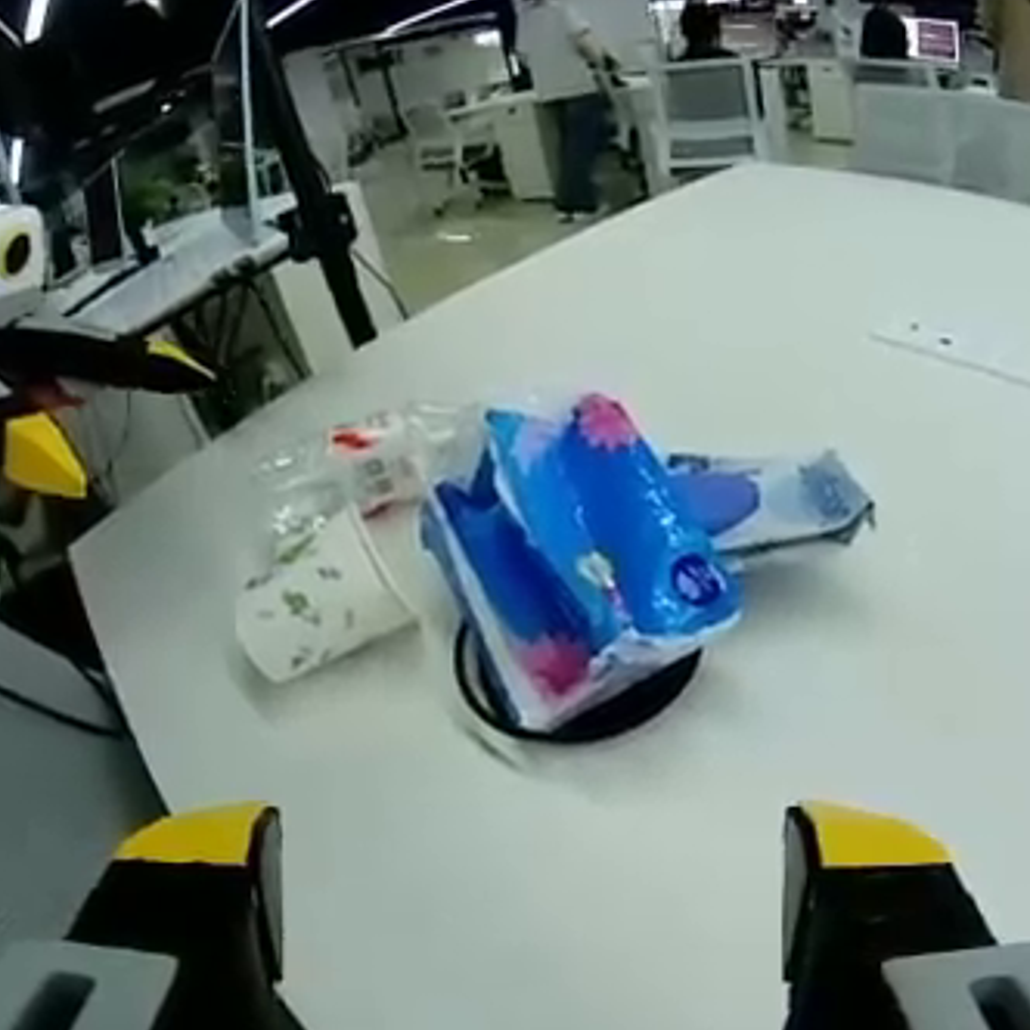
**Question:** Would pulling the blue plastic tissue pack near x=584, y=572 toward the white paper cup mean dragging it to the right in the image?
**Answer:** no

**Question:** Which direction word would mislead someone about where the white paper cup is relative to the blue plastic tissue pack, left or right?
**Answer:** right

